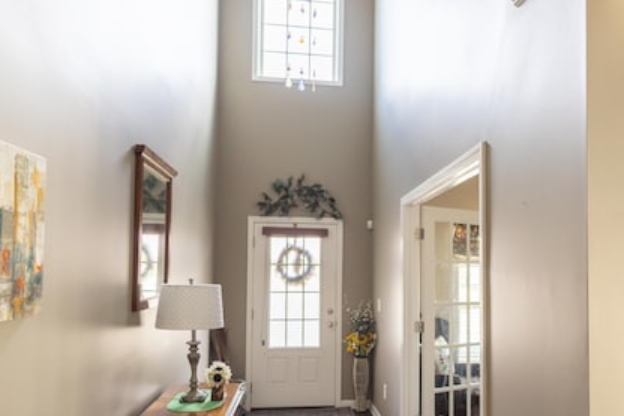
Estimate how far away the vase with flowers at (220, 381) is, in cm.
285.7
